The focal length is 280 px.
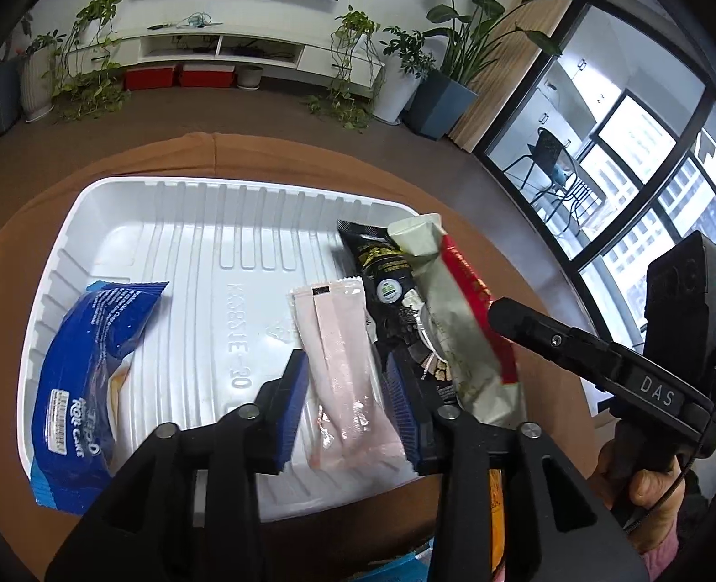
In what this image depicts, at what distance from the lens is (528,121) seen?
2.182m

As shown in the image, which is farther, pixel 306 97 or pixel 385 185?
pixel 306 97

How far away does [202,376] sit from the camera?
0.142 m

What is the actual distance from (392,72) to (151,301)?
2.310 metres

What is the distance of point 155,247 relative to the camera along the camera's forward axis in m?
0.167

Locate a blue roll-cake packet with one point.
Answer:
[86, 383]

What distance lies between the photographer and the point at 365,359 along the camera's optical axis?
17.2 cm

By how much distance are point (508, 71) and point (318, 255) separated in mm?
2904

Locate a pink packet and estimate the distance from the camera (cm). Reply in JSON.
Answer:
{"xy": [342, 359], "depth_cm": 16.8}

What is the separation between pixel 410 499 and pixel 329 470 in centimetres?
7.0

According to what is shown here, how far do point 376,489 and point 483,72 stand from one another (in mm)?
3001

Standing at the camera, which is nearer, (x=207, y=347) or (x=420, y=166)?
(x=207, y=347)

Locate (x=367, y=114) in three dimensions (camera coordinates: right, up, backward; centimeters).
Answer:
(8.2, 134.0, -184.0)

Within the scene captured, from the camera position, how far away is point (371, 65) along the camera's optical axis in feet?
5.066

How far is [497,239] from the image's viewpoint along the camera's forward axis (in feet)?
5.476

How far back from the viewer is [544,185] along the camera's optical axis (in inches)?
90.63

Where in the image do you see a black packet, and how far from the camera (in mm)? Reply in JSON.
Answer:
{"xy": [383, 277], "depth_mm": 194}

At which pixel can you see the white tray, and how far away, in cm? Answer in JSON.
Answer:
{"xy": [127, 208], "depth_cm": 15.6}

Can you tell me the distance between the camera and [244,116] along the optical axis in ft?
4.197

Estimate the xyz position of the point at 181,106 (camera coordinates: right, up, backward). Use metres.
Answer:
(-1.016, 1.076, -1.124)

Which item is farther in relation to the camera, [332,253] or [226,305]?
[332,253]

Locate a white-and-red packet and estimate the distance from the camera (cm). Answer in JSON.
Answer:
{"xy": [452, 323], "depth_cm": 19.3}
